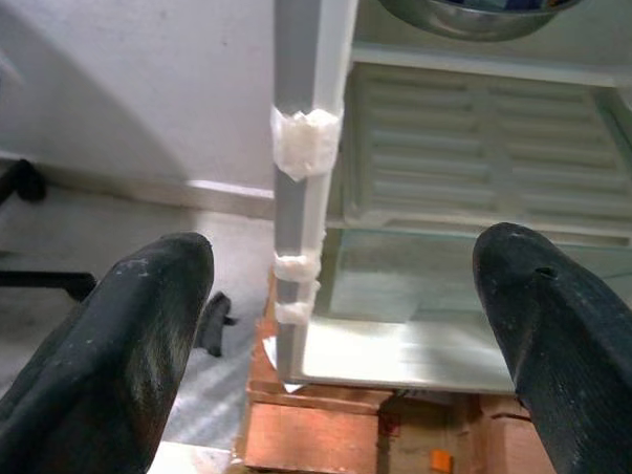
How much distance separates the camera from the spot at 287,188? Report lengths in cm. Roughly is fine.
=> I'd say 23cm.
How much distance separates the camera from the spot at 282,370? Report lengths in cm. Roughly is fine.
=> I'd say 52cm.
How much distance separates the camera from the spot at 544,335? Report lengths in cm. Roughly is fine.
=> I'd say 7cm.
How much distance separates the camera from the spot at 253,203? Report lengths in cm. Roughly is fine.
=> I'd say 93cm.
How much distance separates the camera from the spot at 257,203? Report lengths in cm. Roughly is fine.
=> I'd say 93cm.
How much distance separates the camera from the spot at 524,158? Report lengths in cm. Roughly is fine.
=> I'd say 43cm.
